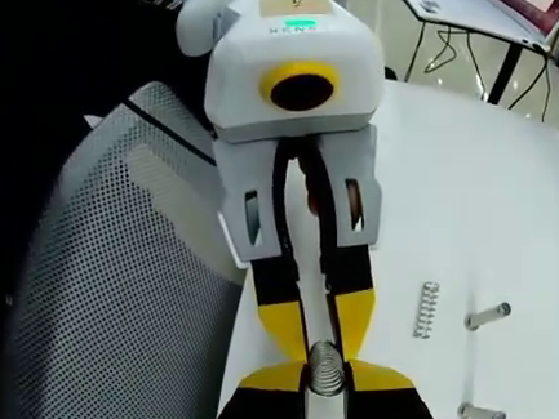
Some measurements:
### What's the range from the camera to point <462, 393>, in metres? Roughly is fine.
Point <462, 393> sits about 0.16 metres away.

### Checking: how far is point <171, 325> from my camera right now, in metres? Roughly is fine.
Close to 0.20 metres.

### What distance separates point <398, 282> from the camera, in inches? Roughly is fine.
That's 9 inches.

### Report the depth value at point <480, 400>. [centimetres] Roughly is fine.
The camera is 15 centimetres from point <480, 400>.

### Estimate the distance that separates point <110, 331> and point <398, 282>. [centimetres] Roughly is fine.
Looks like 24 centimetres.

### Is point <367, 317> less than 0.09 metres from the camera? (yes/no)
No.

